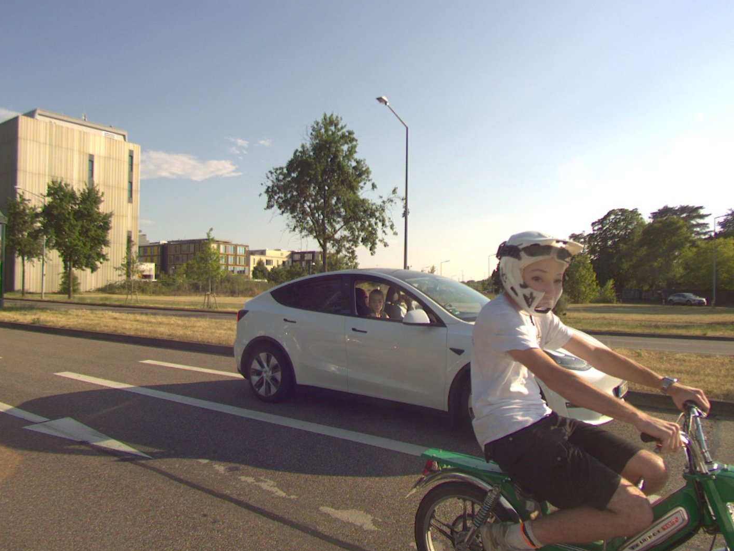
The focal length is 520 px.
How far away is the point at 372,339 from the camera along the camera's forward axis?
5.41 meters

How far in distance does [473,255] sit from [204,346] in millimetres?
9473

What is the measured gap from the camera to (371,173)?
2925cm

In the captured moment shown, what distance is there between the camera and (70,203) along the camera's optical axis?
1749 inches

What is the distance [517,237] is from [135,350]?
1088 cm

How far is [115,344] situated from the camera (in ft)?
40.5

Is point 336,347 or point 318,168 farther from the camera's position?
point 318,168

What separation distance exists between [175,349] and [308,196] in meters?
20.3

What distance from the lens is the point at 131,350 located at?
36.8ft

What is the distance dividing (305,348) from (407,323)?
4.15ft

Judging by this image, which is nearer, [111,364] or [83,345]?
[111,364]

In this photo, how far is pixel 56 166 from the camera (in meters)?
72.0

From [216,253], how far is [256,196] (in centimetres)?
851

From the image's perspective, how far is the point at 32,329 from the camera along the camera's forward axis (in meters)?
15.5

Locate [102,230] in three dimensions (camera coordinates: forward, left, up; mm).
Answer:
(47236, 24562, 4075)

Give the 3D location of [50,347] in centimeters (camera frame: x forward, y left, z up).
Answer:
(1179, 735, -162)

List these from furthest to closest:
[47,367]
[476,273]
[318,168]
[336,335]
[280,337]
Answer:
[318,168], [47,367], [280,337], [336,335], [476,273]

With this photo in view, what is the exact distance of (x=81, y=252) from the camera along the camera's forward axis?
140 feet

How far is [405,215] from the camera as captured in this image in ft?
85.6

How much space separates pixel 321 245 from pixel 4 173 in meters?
64.4

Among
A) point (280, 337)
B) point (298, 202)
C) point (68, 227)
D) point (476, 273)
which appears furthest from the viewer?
point (68, 227)

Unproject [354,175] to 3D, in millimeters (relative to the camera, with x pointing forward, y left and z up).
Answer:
(27920, 660, 5176)

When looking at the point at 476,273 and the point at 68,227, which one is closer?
the point at 476,273
